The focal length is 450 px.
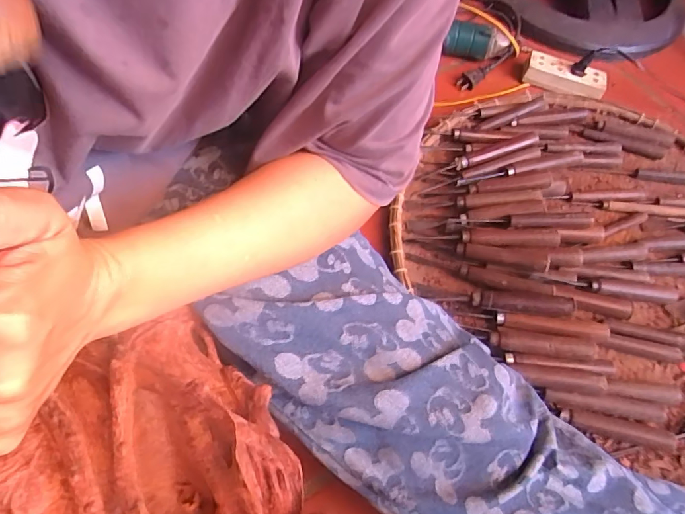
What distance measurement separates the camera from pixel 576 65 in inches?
26.69

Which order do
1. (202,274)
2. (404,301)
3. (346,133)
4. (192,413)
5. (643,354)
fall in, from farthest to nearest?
(643,354), (404,301), (346,133), (202,274), (192,413)

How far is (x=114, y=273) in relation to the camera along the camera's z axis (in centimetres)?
21.6

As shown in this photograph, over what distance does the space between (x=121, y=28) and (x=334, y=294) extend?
0.696ft

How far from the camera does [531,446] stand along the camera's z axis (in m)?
0.33

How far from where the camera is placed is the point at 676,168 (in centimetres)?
61.2

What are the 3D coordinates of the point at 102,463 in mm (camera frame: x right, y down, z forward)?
(-118, 101, 228)

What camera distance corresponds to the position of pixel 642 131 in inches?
25.46

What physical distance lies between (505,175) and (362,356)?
1.193 feet

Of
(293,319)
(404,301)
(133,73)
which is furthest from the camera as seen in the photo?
(404,301)

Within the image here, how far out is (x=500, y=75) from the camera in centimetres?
73.2

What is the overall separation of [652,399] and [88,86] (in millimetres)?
542

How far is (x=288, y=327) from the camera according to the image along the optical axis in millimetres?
319

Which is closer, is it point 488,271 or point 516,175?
point 488,271

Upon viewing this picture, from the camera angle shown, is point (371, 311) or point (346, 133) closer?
point (346, 133)

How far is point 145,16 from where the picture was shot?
0.19 m

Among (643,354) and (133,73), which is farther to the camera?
(643,354)

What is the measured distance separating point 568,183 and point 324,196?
1.498ft

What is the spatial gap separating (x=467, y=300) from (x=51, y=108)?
1.344ft

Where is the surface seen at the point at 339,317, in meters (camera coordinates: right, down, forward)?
(-0.001, 0.043, 0.325)

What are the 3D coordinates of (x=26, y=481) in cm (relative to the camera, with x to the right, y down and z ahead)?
(-14.4, 10.2, 21.2)

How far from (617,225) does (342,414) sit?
1.538 feet

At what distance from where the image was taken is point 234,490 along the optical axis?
8.29 inches
